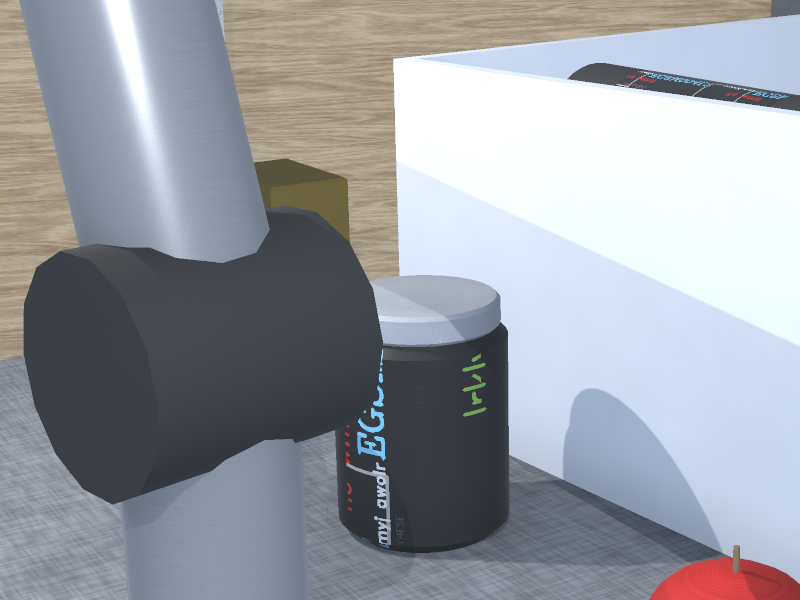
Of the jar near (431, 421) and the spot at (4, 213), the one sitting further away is the spot at (4, 213).
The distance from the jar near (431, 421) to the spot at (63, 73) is 0.320 m.
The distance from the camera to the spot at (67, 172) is 0.457 m.
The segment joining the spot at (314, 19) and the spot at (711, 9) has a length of 0.970 m.
